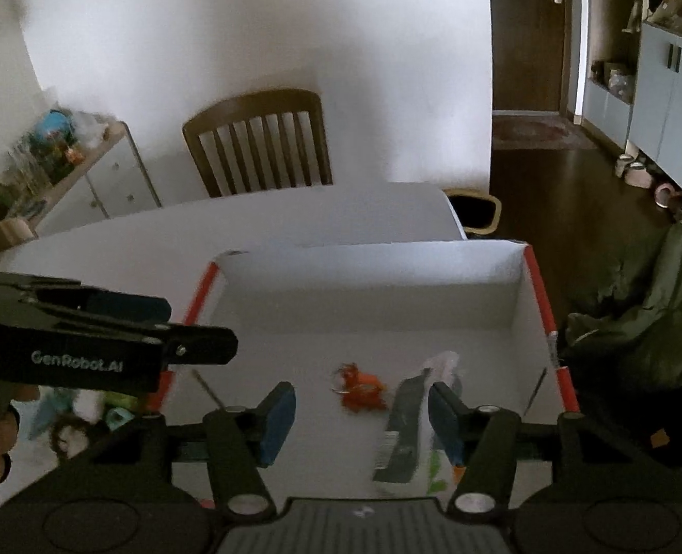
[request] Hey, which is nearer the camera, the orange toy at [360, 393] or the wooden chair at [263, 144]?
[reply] the orange toy
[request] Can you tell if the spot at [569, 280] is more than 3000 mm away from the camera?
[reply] no
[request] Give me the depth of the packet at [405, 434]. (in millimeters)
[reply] 265 mm
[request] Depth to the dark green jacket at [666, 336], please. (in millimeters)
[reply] 393 mm
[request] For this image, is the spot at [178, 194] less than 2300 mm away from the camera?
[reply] yes
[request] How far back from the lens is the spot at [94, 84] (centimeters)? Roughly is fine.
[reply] 105 cm
